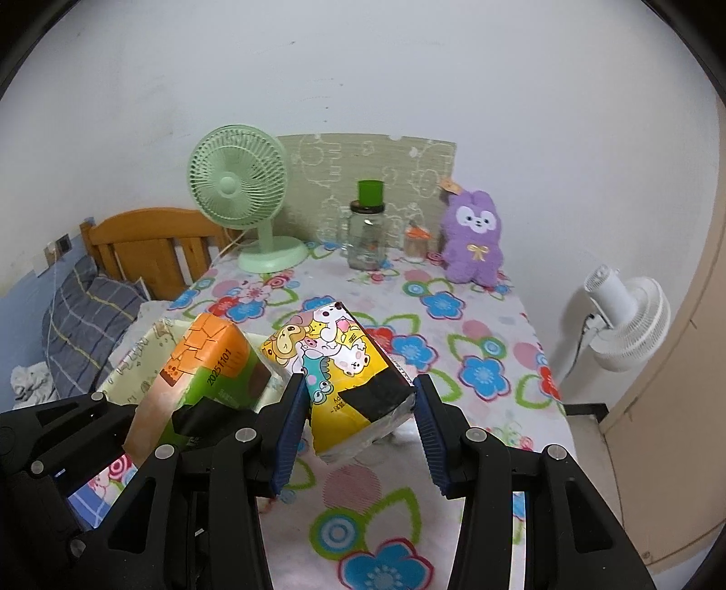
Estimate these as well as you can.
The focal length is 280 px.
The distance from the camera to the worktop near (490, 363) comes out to 38cm.
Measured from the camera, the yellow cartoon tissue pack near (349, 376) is 11cm away.
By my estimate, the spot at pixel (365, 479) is 25cm from the camera.
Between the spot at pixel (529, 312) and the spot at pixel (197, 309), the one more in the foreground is the spot at pixel (197, 309).
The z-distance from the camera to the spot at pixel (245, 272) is 58cm.
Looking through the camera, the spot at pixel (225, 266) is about 61cm away.
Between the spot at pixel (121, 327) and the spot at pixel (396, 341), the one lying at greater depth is the spot at pixel (121, 327).
